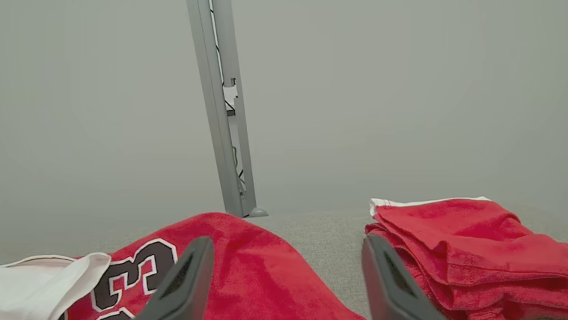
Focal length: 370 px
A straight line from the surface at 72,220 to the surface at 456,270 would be 776 mm long.
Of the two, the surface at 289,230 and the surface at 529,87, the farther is the surface at 529,87.
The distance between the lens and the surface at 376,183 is 767 mm.
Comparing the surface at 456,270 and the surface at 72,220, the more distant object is the surface at 72,220.
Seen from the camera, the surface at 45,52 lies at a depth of 673 mm.
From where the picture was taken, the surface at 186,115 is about 712 mm away.
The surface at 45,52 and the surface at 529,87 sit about 878 mm from each other.
